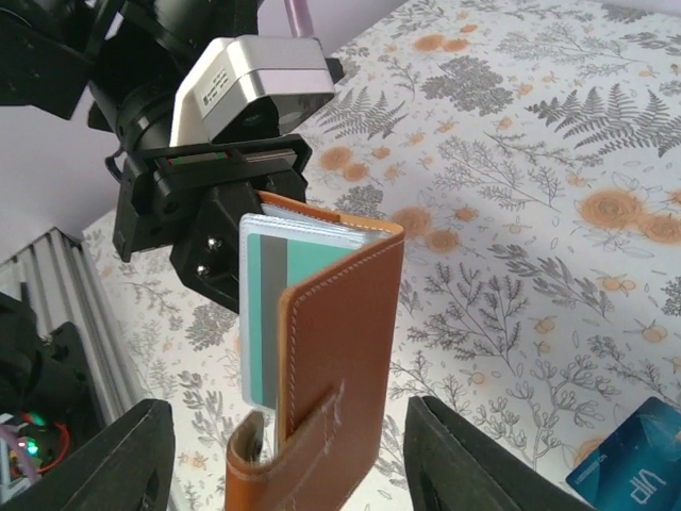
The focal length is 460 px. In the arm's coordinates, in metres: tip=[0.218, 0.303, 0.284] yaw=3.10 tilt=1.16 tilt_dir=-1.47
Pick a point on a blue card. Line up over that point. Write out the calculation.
Blue card: pixel (660, 467)
Spot straight below the gripper: below the image
Error right in the image ≈ 0.146 m
Error up in the image ≈ 0.048 m
Image right, in the arm's axes = (cos(yaw), sin(yaw)) = (cos(3.10), sin(3.10)) = (-0.999, 0.042)
Image up, in the arm's axes = (-sin(yaw), cos(yaw)) = (-0.042, -0.999)
Move = error right × image right + error up × image up = 0.146 × (-0.999, 0.042) + 0.048 × (-0.042, -0.999) = (-0.148, -0.042) m
Goal = tip + move = (0.218, 0.303) + (-0.148, -0.042) = (0.070, 0.261) m
Distance to move = √((-0.148)² + (-0.042)²) = 0.154 m
Lined up to begin with (within 0.02 m)? 0.154 ≥ 0.02, so no
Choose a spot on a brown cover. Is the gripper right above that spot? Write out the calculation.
Brown cover: pixel (337, 308)
Spot straight below the gripper: below the image
Error right in the image ≈ 0.006 m
Error up in the image ≈ 0.039 m
Image right, in the arm's axes = (cos(yaw), sin(yaw)) = (cos(3.10), sin(3.10)) = (-0.999, 0.042)
Image up, in the arm's axes = (-sin(yaw), cos(yaw)) = (-0.042, -0.999)
Move = error right × image right + error up × image up = 0.006 × (-0.999, 0.042) + 0.039 × (-0.042, -0.999) = (-0.008, -0.039) m
Goal = tip + move = (0.218, 0.303) + (-0.008, -0.039) = (0.210, 0.264) m
Distance to move = √((-0.008)² + (-0.039)²) = 0.040 m
Lined up (within 0.02 m)? 0.040 ≥ 0.02, so no
